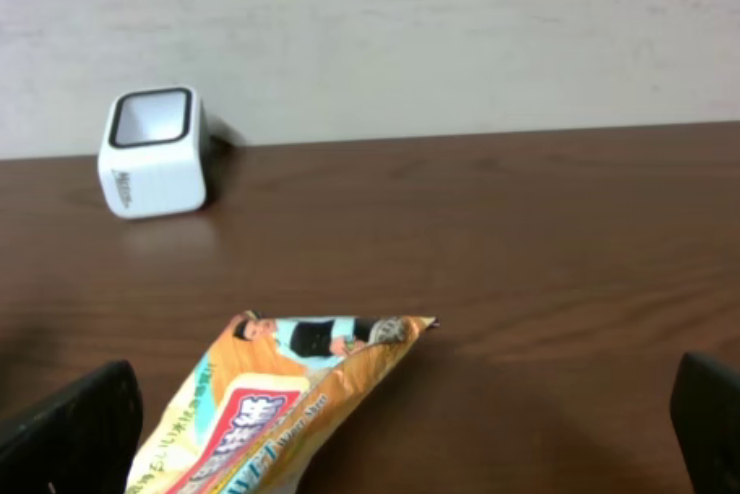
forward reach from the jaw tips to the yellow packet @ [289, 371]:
126 millimeters
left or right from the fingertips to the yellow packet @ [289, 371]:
left
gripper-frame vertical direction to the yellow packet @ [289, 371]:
down
